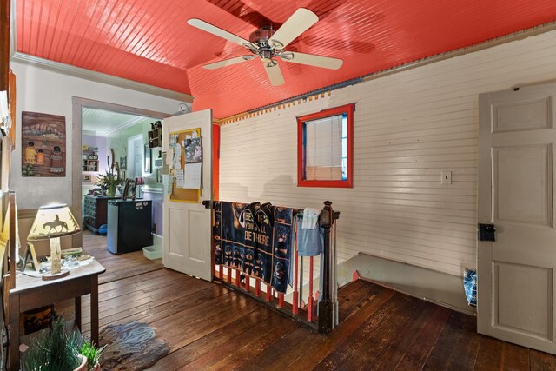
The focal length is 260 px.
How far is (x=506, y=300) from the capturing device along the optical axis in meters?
2.15

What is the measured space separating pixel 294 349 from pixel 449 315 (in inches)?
64.2

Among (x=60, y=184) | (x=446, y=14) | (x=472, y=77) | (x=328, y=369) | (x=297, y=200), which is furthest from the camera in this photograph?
(x=297, y=200)

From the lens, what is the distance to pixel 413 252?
2.90 metres

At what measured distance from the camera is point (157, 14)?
2.17 meters

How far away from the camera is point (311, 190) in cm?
393

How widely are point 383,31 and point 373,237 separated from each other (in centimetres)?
224

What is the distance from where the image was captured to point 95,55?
113 inches

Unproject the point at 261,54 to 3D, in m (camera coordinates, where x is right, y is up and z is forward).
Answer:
(-0.14, 1.14, 2.24)

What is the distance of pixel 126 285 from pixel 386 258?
3194mm

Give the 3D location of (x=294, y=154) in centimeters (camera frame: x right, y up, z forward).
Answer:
(27, 51, 416)

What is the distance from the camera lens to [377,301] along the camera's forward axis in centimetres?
278

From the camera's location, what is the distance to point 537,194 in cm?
206

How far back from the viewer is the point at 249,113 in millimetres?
4980

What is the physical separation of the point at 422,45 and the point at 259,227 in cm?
249

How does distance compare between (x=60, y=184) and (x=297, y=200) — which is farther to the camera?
(x=297, y=200)

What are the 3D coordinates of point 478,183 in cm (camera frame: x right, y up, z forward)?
(177, 2, 228)

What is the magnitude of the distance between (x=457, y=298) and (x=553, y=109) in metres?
1.86

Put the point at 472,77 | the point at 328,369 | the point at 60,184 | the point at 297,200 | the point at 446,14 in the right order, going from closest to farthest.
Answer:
the point at 328,369
the point at 446,14
the point at 472,77
the point at 60,184
the point at 297,200

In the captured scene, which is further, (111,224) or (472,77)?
(111,224)

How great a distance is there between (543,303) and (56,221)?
3.73 metres

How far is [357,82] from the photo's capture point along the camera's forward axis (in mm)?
3412

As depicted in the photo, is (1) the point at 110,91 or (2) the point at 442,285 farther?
(1) the point at 110,91
